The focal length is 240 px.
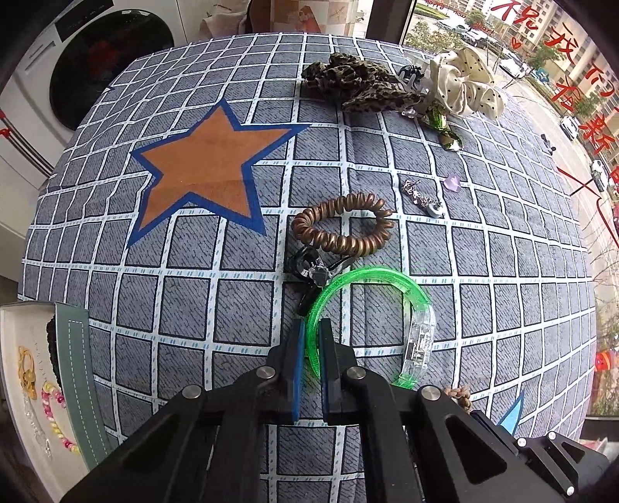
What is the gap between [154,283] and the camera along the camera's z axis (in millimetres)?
134

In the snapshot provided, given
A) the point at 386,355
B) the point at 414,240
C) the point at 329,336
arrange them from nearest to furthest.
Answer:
the point at 329,336
the point at 386,355
the point at 414,240

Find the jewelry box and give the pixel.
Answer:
[74, 368]

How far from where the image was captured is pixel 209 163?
0.161 m

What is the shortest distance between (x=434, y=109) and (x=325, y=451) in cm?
28.9

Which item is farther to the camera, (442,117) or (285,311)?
(442,117)

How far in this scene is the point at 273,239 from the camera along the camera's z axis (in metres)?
0.147

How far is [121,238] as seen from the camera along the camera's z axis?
0.141 metres

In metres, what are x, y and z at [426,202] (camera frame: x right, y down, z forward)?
(0.086, -0.046, 0.160)

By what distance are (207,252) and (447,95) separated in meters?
0.238

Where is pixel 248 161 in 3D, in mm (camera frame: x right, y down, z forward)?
(-47, -77, 163)

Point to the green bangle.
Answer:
[386,279]

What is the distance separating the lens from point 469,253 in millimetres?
153

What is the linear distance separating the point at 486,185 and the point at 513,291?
0.334 ft

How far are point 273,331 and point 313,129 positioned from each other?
6.24 inches

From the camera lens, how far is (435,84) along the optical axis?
147 mm

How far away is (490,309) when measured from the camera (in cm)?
14.2

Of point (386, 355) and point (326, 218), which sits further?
point (326, 218)

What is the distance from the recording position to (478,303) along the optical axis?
5.59 inches
